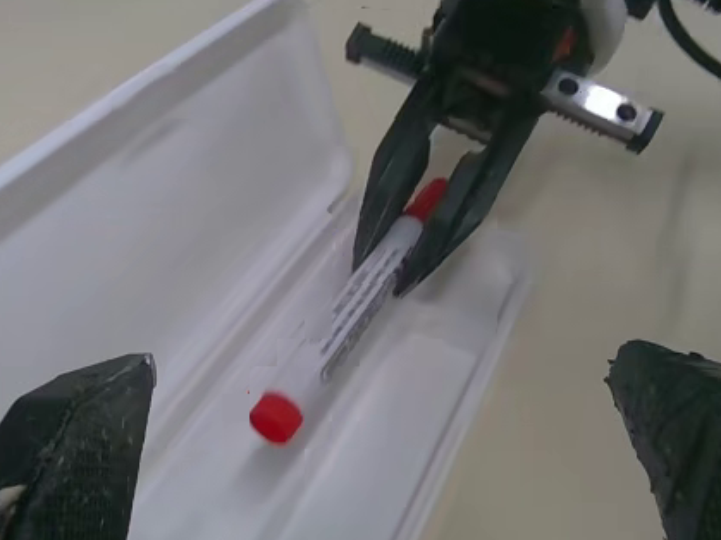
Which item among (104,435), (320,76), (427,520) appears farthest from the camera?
(320,76)

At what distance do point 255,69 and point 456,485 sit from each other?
162mm

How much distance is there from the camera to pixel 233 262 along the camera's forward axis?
261 millimetres

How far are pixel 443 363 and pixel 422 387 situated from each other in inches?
0.54

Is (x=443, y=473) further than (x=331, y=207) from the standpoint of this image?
No

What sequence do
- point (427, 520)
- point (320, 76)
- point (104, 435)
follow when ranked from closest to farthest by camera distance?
point (104, 435) < point (427, 520) < point (320, 76)

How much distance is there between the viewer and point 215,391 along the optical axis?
24.1 centimetres

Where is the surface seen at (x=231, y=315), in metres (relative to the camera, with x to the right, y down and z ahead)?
(-0.049, 0.018, 0.257)

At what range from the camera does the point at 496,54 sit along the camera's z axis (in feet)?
0.767

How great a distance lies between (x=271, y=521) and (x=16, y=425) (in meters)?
0.152

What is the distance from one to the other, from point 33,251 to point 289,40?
0.440 ft

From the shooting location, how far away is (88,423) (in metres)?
0.074

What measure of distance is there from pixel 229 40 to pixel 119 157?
6.2 centimetres

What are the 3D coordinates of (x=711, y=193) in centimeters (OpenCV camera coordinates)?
(17.6, -3.8, 35.3)

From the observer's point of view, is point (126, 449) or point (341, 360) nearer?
point (126, 449)

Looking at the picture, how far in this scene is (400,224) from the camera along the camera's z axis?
0.267 m

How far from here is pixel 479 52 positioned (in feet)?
0.774

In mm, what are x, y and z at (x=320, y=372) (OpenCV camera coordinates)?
(-14, 35, 231)

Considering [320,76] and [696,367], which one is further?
[320,76]

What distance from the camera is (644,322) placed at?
0.913ft

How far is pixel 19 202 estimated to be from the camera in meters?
0.170

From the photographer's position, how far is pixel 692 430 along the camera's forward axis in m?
0.081

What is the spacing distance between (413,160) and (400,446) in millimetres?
106
